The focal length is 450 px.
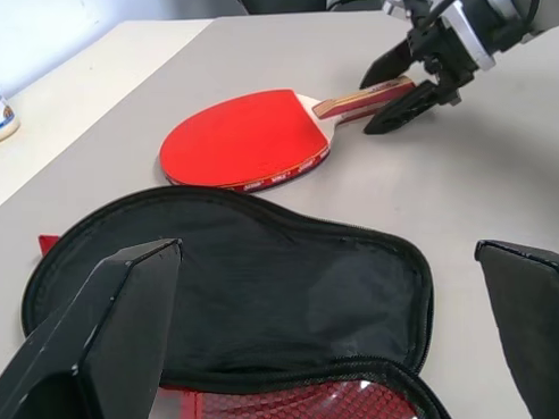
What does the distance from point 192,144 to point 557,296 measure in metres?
0.419

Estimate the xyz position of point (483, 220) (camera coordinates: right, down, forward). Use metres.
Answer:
(0.154, 0.009, 0.332)

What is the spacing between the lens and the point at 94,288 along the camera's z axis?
7.2 cm

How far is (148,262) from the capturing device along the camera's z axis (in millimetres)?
83

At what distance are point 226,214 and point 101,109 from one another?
348 millimetres

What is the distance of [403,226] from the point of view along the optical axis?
1.139ft

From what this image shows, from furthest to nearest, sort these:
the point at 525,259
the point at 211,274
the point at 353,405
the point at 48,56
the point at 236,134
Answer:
1. the point at 48,56
2. the point at 236,134
3. the point at 211,274
4. the point at 353,405
5. the point at 525,259

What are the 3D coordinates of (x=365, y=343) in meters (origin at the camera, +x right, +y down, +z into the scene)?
(0.049, 0.077, 0.255)

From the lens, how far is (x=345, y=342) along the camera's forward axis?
0.258 metres

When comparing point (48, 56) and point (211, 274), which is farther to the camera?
point (48, 56)

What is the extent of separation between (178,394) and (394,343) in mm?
128

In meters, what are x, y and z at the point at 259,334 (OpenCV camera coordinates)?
(-0.012, 0.078, 0.279)

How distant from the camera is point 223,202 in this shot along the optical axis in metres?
0.378

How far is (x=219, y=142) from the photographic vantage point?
454 millimetres

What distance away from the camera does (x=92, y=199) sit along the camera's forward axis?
1.462 ft

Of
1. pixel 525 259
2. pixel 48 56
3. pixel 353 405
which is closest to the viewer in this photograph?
pixel 525 259

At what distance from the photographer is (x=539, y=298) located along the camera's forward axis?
78 millimetres

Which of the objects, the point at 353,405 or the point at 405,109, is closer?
the point at 353,405

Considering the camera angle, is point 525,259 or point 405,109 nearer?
point 525,259

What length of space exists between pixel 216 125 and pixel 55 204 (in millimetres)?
179

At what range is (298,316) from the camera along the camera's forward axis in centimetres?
28.7

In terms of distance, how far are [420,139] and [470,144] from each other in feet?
0.152

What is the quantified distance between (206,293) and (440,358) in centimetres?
15.7
